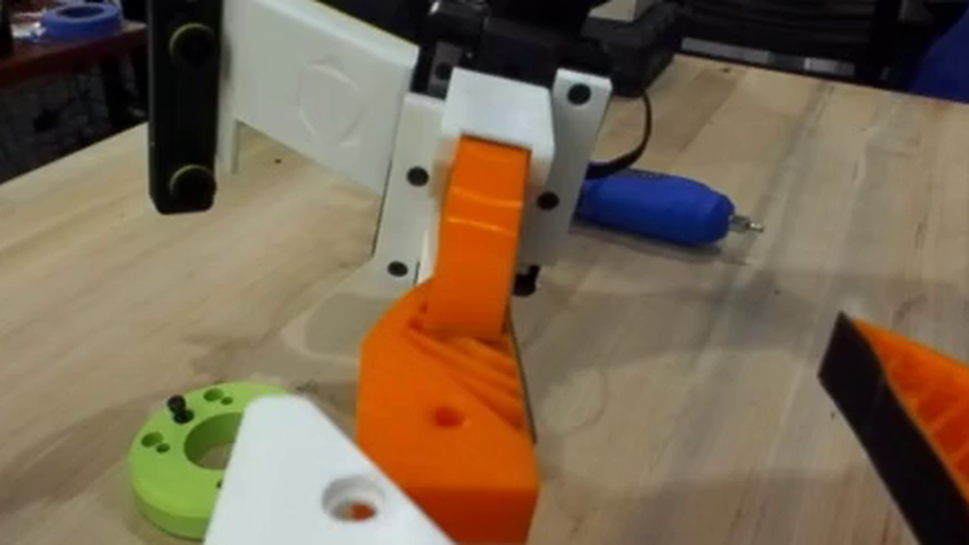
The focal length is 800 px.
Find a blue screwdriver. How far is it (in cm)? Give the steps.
Pixel: (651, 207)
Edges: (663, 241), (679, 178)
Size in pixels = √((679 - 663)² + (241 - 178)²) = 65 px
True size ≈ 4.4 cm
Depth = focal length × true size / size in pixels = 800 × 4.4 / 65 = 54.2 cm
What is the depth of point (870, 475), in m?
0.39
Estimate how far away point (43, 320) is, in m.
0.48
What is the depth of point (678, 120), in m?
0.75
